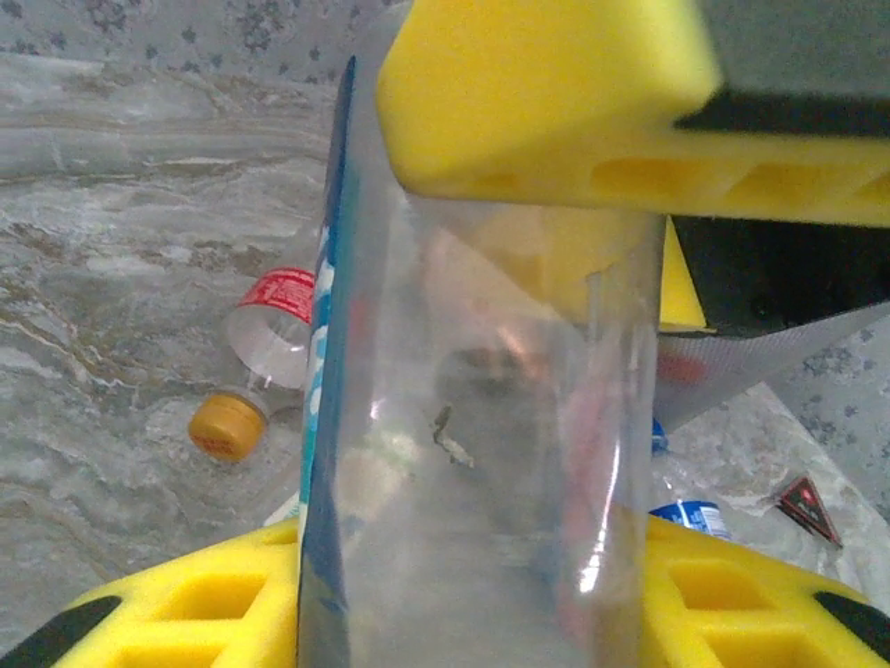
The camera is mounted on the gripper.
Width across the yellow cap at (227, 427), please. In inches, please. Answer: 1.2 inches
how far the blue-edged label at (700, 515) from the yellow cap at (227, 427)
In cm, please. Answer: 26.7 centimeters
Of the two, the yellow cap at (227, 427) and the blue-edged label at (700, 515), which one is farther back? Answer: the blue-edged label
